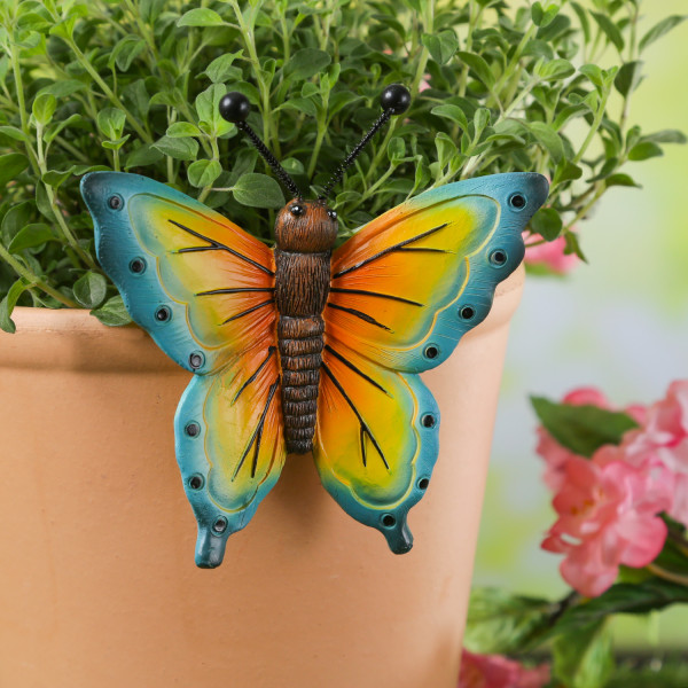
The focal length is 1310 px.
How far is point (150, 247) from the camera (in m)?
0.37
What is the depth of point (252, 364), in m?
0.39
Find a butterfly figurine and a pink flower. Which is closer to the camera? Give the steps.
Butterfly figurine: at (309, 328), depth: about 39.0 cm
Pink flower: at (608, 518), depth: about 58.1 cm
Depths: 39.0 < 58.1
Closer to the camera: butterfly figurine
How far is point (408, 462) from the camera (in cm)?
40.1
